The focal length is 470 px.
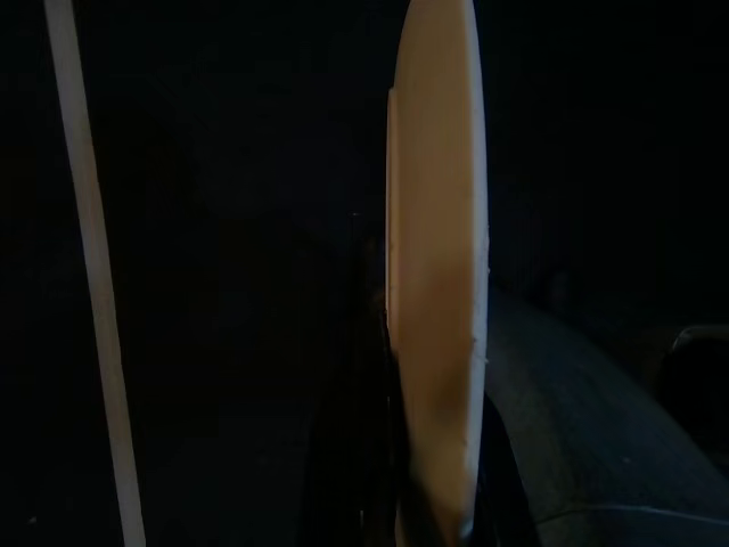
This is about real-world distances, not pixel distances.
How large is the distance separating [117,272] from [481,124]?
2.321 ft

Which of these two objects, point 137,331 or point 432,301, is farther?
point 137,331

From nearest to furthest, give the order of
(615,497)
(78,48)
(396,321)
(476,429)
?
(476,429) → (396,321) → (615,497) → (78,48)

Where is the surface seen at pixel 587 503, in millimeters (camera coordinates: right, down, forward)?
(57, 61, 122)

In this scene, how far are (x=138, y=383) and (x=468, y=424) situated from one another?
73.7 cm

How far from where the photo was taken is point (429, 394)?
69 mm

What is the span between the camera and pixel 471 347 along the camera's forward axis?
59mm

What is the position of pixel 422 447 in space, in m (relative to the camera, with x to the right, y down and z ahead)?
(0.008, 0.027, 0.071)

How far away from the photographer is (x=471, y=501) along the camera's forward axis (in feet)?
0.205

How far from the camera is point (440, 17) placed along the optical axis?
2.91 inches

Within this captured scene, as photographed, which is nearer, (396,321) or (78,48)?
(396,321)

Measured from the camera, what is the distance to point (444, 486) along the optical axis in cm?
6.5

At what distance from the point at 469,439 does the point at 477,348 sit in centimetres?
1.3

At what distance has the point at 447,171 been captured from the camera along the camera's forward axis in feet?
0.225

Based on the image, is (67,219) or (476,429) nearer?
(476,429)

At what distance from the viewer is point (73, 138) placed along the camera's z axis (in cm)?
62.8

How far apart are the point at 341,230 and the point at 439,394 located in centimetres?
61.2

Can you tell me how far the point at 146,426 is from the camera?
0.699 m

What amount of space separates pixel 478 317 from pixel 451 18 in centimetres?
4.5

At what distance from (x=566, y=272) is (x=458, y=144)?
0.708m

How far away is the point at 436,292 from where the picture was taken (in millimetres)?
69

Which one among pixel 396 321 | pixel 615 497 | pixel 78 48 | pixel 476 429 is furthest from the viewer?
pixel 78 48

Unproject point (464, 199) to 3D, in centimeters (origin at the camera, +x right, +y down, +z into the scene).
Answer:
(1.3, -1.0, 6.2)
